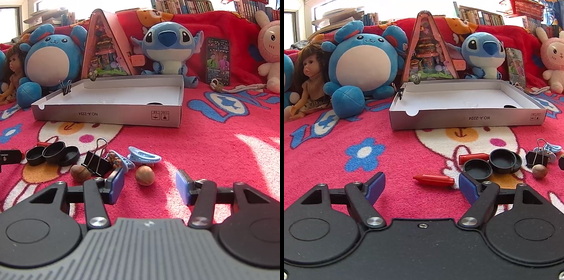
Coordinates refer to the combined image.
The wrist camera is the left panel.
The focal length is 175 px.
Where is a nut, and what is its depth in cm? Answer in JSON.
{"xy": [144, 172], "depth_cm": 16.5}
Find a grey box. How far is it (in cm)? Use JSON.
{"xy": [114, 115], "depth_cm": 27.2}
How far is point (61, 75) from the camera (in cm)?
46.0
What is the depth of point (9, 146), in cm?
23.3
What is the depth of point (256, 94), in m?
0.382
